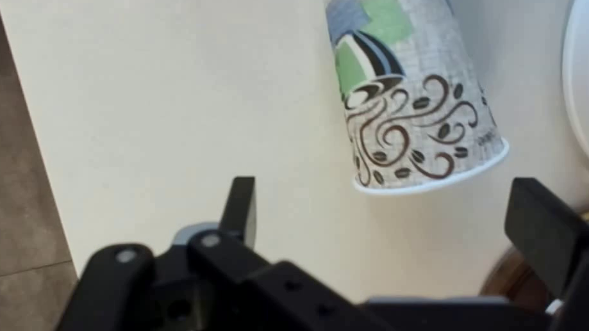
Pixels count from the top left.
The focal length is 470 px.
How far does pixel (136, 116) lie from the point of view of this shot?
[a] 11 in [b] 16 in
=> a
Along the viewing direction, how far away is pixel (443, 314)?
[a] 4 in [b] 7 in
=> a
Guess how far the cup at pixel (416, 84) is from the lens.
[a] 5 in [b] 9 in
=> b
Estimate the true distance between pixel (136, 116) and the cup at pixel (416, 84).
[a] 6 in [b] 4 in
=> a
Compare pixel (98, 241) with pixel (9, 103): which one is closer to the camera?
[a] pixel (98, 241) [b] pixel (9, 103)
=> a
